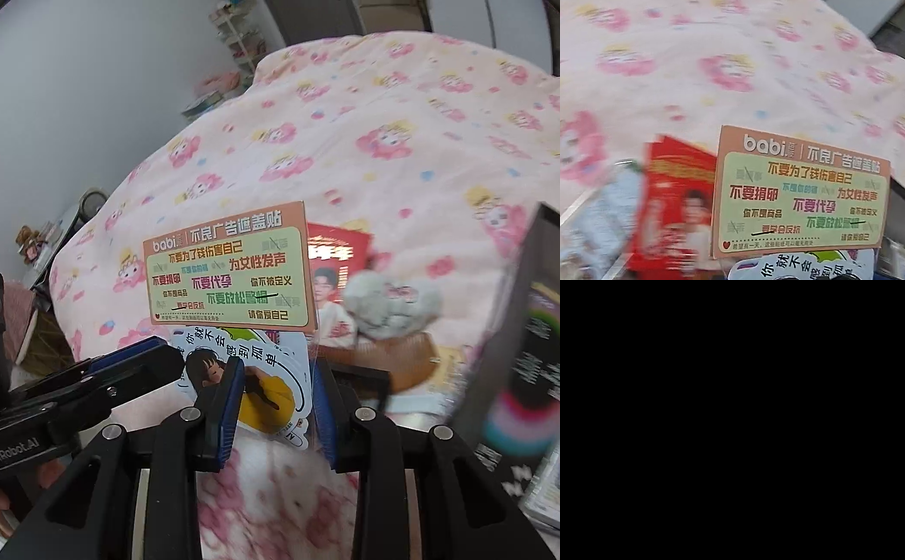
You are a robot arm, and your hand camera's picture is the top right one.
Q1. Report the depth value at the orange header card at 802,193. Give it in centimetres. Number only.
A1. 12.4

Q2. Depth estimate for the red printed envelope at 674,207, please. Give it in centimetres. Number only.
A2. 25.6

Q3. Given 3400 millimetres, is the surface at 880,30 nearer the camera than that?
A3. yep

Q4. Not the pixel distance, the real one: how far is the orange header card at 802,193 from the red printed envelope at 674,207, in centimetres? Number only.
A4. 15.9

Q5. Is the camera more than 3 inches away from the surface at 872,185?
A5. yep

